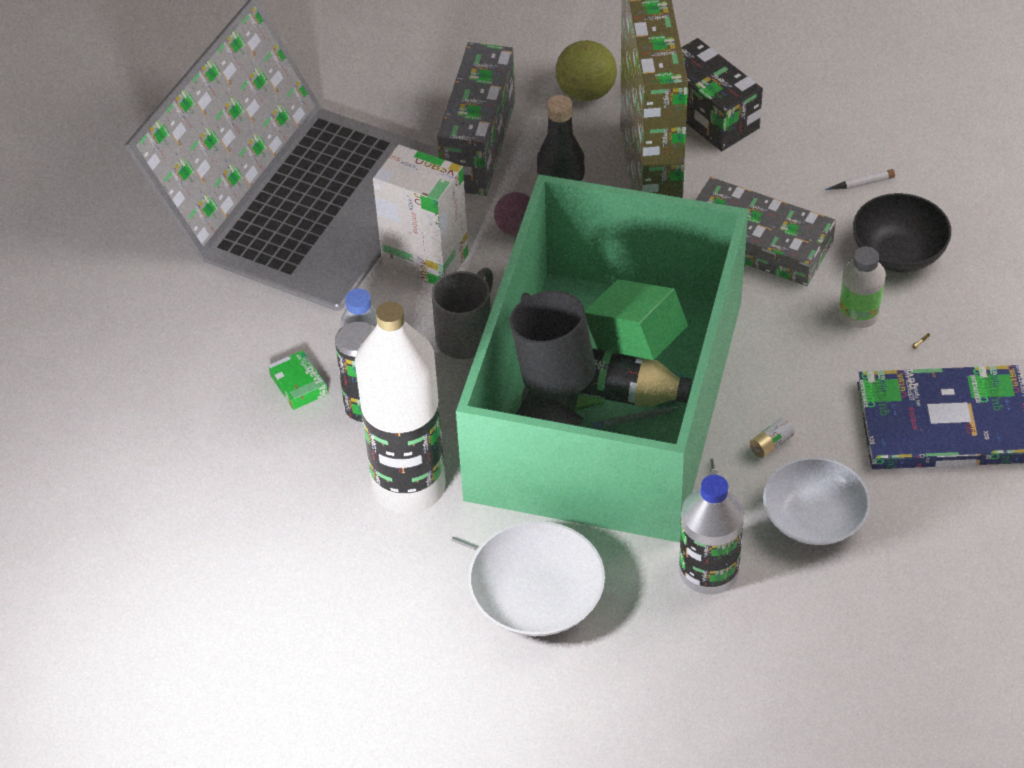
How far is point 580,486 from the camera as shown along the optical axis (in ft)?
8.439

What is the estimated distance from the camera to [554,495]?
2599mm

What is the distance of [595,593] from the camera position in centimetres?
253.5

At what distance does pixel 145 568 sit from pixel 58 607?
108 mm

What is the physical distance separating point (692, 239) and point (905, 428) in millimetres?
347

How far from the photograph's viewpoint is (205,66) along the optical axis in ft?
9.499

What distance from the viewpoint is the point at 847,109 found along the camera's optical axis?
305.1 cm

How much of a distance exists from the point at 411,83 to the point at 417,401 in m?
0.754

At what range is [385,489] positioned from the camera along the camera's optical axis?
8.593ft

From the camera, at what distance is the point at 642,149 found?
108.87 inches

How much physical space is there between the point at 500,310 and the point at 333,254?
36.1 centimetres

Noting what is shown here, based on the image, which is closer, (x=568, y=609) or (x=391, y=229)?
(x=568, y=609)

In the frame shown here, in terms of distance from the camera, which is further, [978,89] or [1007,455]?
[978,89]

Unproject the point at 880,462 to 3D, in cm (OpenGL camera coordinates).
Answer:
(43.5, -9.3, -265.5)

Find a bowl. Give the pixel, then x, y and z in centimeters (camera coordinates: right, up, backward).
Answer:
[903,231], at (50.4, 19.6, -290.0)

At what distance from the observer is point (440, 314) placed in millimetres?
2742

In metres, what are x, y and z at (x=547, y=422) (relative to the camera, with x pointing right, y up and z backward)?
(0.040, -0.043, -2.509)

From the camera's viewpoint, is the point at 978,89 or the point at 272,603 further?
the point at 978,89
